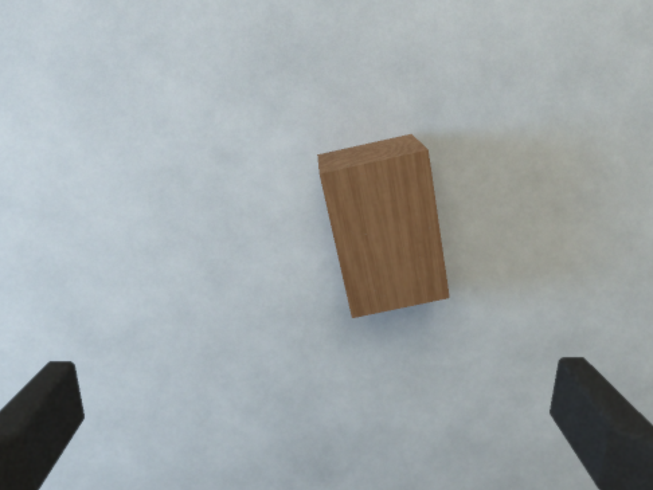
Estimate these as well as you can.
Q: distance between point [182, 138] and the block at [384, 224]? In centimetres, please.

11.1 centimetres.

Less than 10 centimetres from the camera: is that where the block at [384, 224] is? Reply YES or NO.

NO.

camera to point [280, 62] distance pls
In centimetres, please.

26.6 centimetres.

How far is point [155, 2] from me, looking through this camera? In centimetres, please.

25.4 centimetres.

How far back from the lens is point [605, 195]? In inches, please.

11.7 inches.

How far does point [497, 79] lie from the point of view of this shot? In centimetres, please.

27.2 centimetres.

